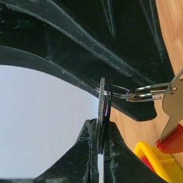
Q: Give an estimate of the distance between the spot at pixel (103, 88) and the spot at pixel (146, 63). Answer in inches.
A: That's roughly 1 in.
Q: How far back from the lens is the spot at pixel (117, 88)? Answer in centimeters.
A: Looks like 16 cm.
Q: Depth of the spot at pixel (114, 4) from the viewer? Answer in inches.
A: Depth: 6 in.
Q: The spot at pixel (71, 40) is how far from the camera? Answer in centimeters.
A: 18 cm or so.
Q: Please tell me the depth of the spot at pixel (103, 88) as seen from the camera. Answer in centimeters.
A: 12 cm, roughly.
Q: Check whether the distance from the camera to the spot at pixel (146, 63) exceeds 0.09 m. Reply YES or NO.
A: YES
